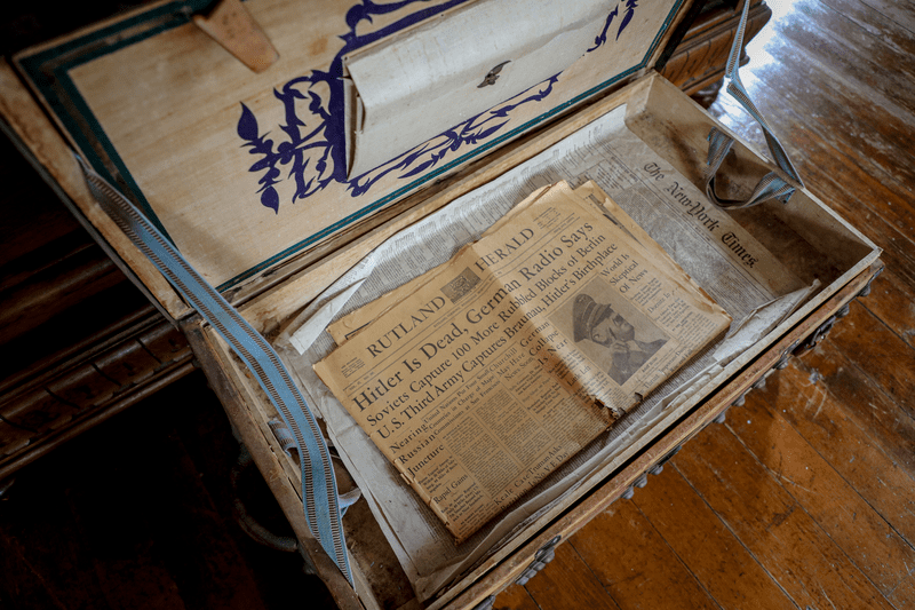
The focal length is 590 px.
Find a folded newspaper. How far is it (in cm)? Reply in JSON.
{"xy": [517, 350], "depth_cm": 66.2}
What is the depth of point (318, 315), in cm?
63.9
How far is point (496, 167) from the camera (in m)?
0.713
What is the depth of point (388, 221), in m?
0.658
